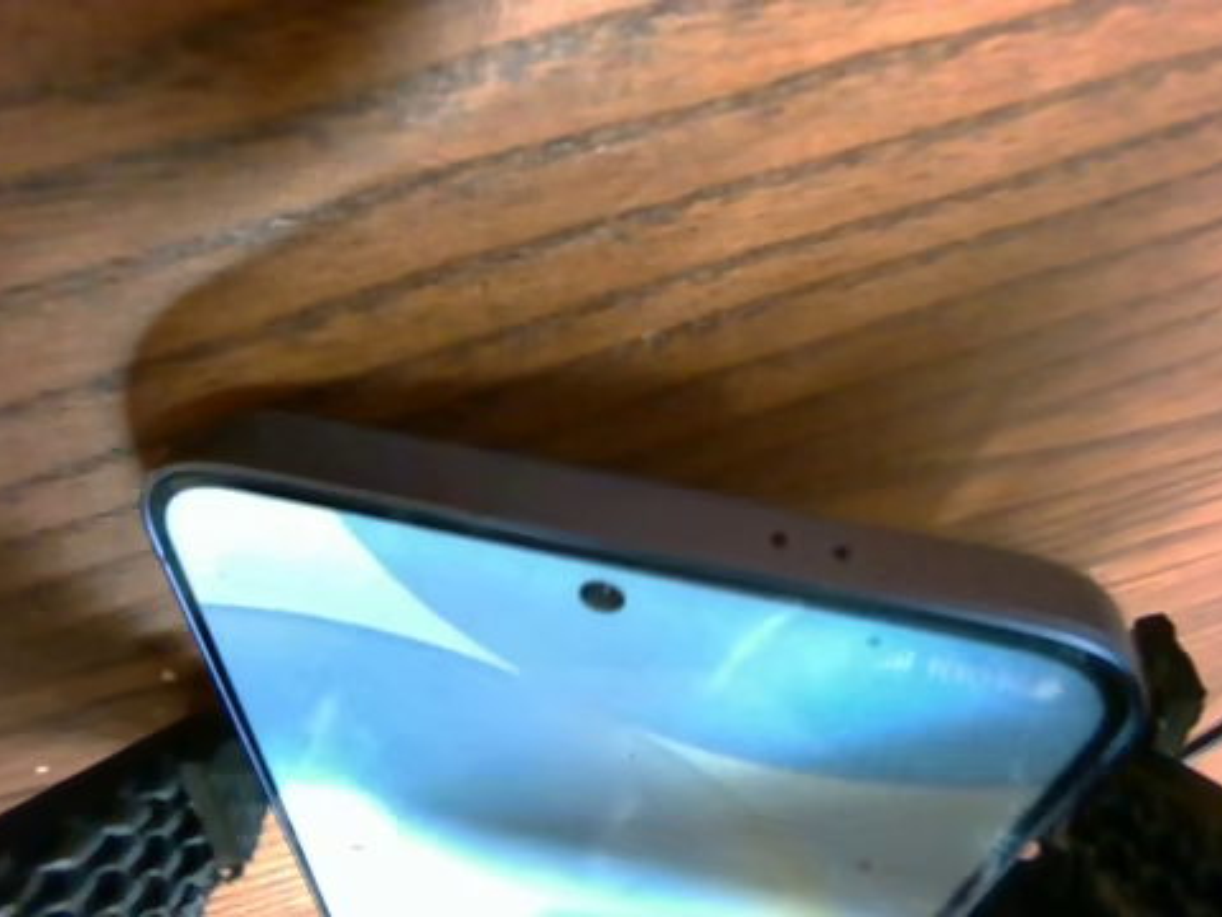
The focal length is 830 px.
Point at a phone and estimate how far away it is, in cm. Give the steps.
Pixel: (614, 696)
Edge pixels: (200, 644), (1066, 806)
Apparent size = √((1066 - 200)² + (806 - 644)²) = 881 px
Real size ≈ 8.4 cm
Distance from the camera = focal length · real size / apparent size = 830 · 8.4 / 881 = 7.9 cm
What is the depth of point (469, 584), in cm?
6.9
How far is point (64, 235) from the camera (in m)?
0.06
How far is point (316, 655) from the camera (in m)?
0.08
